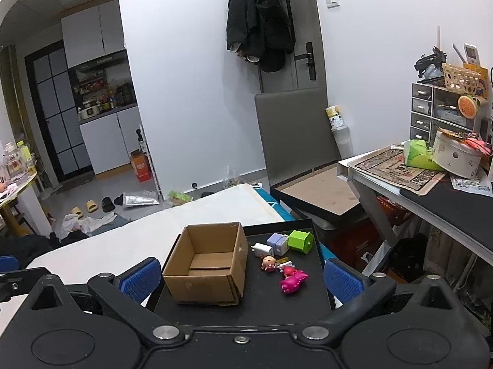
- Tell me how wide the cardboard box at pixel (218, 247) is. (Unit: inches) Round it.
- 7 in
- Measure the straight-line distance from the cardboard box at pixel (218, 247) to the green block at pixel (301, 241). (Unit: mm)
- 232 mm
